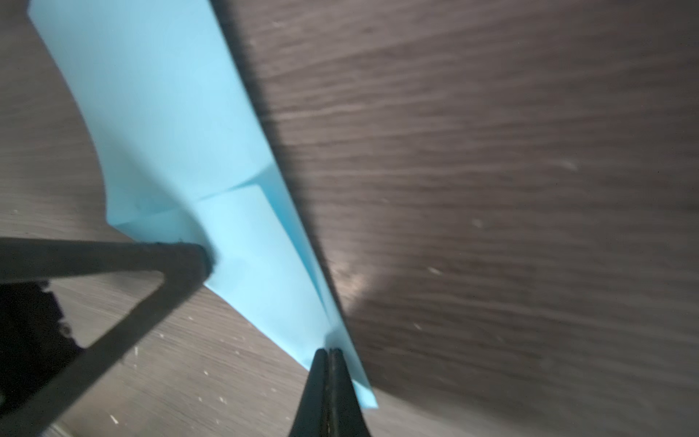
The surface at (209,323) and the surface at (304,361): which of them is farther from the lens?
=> The surface at (209,323)
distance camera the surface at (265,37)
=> 7.0 centimetres
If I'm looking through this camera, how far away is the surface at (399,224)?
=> 7.1 centimetres
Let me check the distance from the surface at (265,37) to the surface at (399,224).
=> 6.4 centimetres
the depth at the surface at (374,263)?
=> 7.7 centimetres
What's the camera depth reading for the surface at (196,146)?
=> 8.5 centimetres
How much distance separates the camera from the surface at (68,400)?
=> 7.7 centimetres
